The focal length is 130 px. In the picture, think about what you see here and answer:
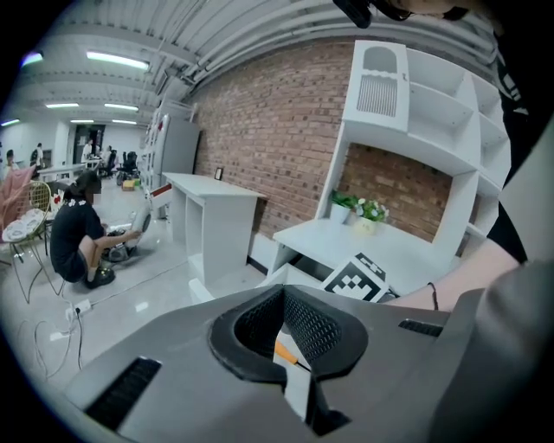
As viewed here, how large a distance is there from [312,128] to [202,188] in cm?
92.2

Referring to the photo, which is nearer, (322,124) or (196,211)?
(322,124)

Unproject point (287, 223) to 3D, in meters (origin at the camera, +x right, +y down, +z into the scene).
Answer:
(0.068, 0.028, 1.086)

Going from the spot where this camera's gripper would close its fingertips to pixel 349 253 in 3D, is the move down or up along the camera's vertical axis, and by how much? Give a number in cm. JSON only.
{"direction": "down", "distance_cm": 4.4}

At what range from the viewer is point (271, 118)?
3.357 feet

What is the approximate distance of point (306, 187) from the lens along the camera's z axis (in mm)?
961

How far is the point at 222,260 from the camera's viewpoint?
3.202 feet

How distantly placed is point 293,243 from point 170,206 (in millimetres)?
1453

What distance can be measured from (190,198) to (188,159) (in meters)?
1.257

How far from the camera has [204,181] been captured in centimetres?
117.8

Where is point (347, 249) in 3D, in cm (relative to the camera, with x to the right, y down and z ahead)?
(21.0, 9.1, 37.5)

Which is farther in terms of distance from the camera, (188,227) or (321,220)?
(188,227)

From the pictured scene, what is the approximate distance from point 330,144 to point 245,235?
983 mm

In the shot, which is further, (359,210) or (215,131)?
(215,131)

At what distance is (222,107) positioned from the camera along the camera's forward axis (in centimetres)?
136.2

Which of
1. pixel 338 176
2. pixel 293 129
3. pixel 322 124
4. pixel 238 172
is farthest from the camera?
pixel 238 172

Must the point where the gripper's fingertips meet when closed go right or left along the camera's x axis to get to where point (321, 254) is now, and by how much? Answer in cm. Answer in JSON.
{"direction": "right", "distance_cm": 9.3}

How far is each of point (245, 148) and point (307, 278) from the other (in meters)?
1.319

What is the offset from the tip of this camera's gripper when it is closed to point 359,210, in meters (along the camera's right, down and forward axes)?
(0.398, -0.102, 0.494)

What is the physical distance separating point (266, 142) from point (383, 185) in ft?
3.298

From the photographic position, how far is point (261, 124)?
1084 mm

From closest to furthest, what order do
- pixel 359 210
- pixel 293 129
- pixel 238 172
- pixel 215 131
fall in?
pixel 359 210 → pixel 293 129 → pixel 238 172 → pixel 215 131

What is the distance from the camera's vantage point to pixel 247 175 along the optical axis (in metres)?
1.252

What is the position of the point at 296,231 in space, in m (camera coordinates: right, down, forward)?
(0.054, 0.036, 0.416)

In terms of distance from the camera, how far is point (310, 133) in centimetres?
87.7

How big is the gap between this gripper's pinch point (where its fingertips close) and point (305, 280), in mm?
326

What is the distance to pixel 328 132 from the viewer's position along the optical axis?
811 millimetres
